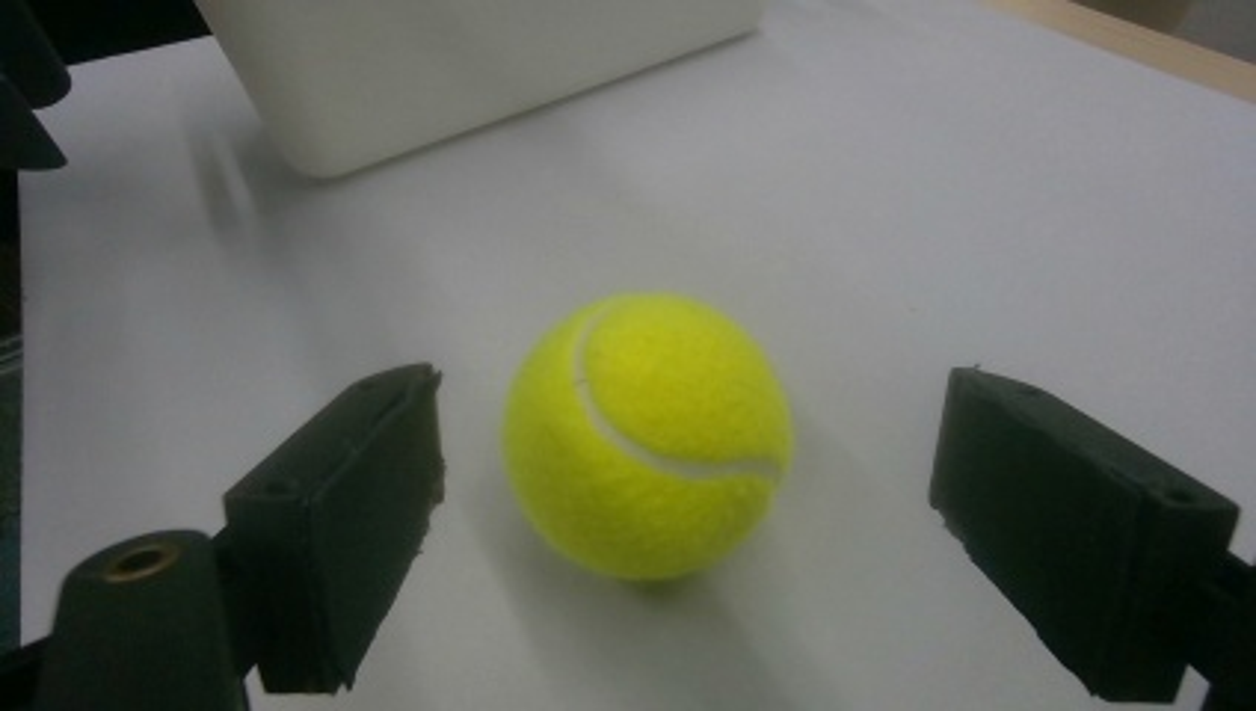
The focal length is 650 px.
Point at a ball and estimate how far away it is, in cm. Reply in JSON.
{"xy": [647, 434], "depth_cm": 12.3}
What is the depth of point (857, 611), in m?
0.163
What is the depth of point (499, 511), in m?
0.183
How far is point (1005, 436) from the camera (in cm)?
8.1
